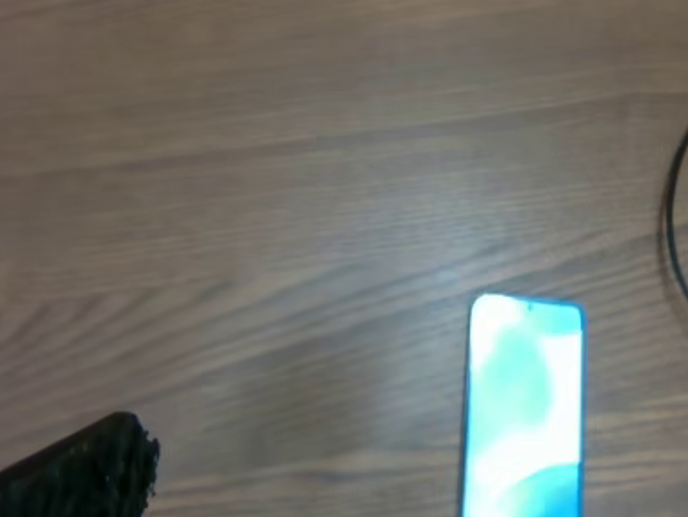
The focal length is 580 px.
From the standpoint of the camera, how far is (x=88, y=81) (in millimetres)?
432

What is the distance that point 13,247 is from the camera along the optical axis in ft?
1.34

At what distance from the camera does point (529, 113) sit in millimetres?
409

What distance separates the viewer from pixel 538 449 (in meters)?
0.35

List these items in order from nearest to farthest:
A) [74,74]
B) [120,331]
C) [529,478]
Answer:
[529,478] → [120,331] → [74,74]

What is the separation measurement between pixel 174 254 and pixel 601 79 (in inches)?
13.02

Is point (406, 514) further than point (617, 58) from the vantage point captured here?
No

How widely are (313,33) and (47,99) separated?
18.9 centimetres

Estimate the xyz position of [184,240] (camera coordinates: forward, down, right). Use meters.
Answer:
(0.404, -0.012, -0.103)

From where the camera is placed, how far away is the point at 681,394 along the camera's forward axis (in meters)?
0.36

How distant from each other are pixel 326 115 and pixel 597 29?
0.723 feet

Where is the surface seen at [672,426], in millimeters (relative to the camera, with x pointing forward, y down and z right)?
(359, 112, 217)

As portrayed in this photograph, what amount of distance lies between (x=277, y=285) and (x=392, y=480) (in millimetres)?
144

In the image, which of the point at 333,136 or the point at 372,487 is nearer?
the point at 372,487

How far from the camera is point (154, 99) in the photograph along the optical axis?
16.79 inches

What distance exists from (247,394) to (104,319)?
0.10 metres

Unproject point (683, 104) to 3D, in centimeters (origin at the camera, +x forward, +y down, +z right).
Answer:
(40.3, -11.6, 25.6)

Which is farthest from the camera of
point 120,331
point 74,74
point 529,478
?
point 74,74

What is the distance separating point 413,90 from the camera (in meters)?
0.42

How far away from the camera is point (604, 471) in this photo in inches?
14.03

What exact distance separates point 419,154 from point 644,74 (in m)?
0.19

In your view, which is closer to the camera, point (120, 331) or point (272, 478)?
point (272, 478)

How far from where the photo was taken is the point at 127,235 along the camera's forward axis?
40.7 cm
